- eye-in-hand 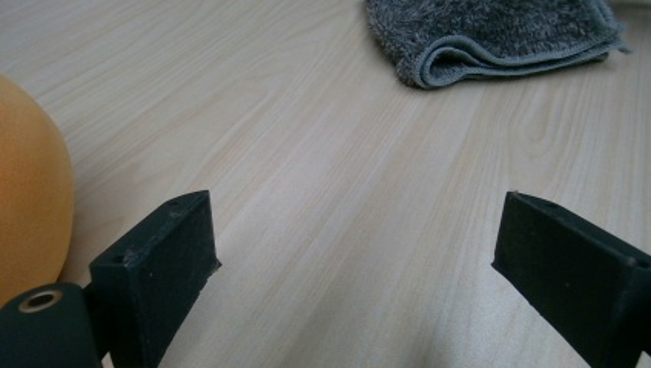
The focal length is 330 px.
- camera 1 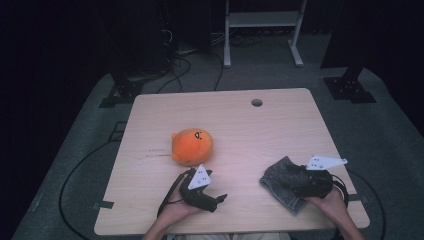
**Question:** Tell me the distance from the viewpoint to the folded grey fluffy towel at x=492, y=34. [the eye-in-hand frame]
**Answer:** 20.8 cm.

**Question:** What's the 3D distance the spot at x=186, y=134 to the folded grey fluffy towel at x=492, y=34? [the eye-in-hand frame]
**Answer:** 20.0 cm.

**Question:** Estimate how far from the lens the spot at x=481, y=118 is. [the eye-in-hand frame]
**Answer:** 19.6 cm.

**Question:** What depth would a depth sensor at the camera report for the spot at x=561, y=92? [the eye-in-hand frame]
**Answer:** 20.8 cm.

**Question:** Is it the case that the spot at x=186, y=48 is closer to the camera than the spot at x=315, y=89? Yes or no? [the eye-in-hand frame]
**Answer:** No.

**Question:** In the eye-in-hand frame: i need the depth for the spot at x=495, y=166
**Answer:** 17.4 cm.

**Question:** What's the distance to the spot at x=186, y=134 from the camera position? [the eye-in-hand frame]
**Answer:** 19.9 cm.

